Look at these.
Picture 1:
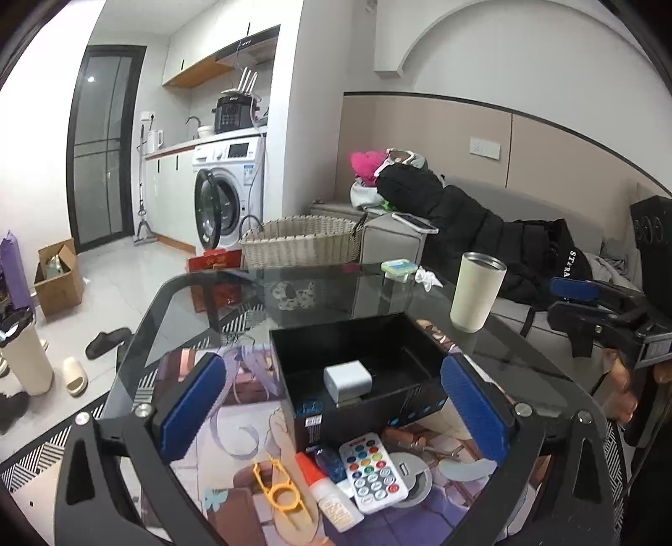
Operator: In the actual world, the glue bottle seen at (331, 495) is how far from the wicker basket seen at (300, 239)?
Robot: 84.8 cm
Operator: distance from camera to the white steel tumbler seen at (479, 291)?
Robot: 37.8 cm
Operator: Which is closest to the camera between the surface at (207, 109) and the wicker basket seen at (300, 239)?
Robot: the wicker basket seen at (300, 239)
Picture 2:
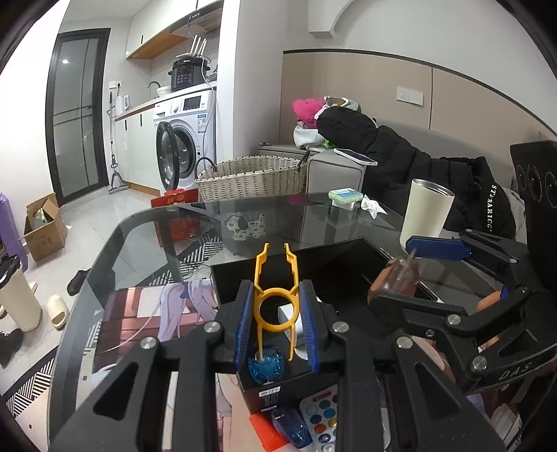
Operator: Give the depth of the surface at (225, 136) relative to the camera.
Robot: 107.1 cm
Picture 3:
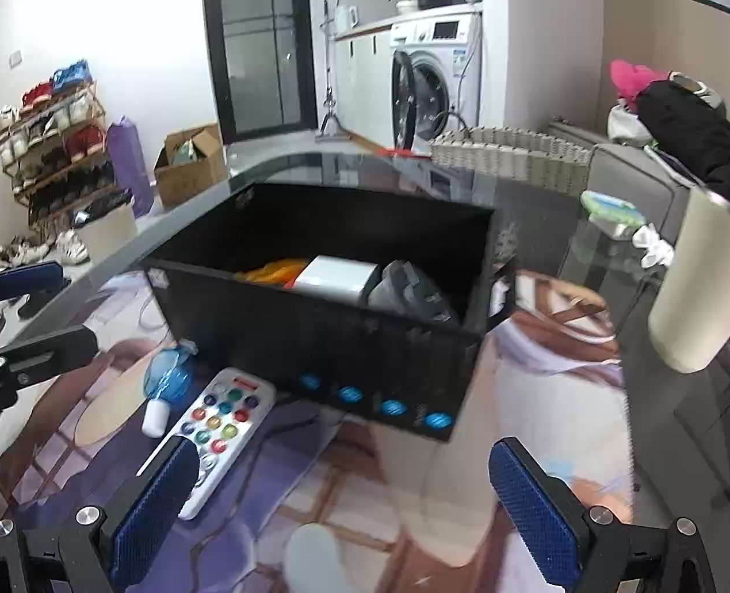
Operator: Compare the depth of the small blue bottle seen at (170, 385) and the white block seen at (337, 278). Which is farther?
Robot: the white block
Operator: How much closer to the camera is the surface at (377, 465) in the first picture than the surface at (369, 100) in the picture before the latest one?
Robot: 88.9 cm
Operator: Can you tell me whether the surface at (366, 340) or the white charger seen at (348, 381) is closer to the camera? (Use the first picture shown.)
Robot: the white charger seen at (348, 381)
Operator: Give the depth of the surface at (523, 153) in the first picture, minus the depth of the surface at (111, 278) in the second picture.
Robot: 73.9 cm
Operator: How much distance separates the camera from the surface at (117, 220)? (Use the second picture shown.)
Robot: 136.4 cm
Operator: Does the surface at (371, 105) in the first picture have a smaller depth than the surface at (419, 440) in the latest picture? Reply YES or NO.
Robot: NO
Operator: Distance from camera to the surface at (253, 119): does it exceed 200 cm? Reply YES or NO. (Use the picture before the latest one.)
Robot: NO
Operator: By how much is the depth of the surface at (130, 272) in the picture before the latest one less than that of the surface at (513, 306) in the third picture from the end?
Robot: 43.6 cm
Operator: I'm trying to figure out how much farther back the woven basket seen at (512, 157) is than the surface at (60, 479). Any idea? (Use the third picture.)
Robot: 61.5 cm
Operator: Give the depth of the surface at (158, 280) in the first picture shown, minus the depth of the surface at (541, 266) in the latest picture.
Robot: 114.0 cm
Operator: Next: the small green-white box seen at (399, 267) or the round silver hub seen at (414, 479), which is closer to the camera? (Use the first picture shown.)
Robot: the round silver hub
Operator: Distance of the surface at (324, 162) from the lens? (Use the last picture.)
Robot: 55.6 cm
